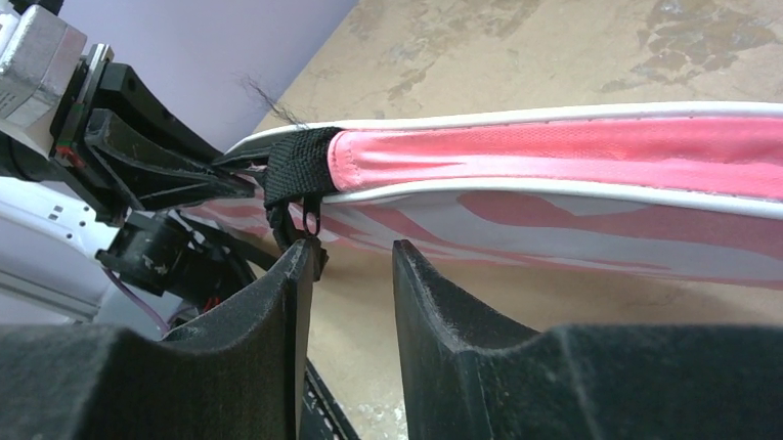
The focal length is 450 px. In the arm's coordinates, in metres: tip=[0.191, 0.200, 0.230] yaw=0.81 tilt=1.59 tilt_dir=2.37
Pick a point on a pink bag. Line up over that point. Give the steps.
Pink bag: at (615, 171)
Spot straight below the gripper: (572, 401)
Offset right in the picture ≈ 0.080 m
Offset up in the picture ≈ -0.014 m (measured parallel to the ground, though from here the point appears above the landing spot)
Picture right, in the arm's axes = (cos(yaw), sin(yaw)) = (cos(0.81), sin(0.81)) = (0.689, 0.724)
Picture up, in the arm's axes = (-sin(yaw), cos(yaw)) = (-0.724, 0.689)
Move = offset right × picture right + offset up × picture up = 0.080 × (0.689, 0.724) + (-0.014) × (-0.724, 0.689) = (0.065, 0.048) m
New position = tip + move = (0.191, 0.200) + (0.065, 0.048) = (0.256, 0.248) m
Length of the move = √(0.065² + 0.048²) = 0.081 m
Lined up to begin with (within 0.02 m)? 0.081 ≥ 0.02, so no
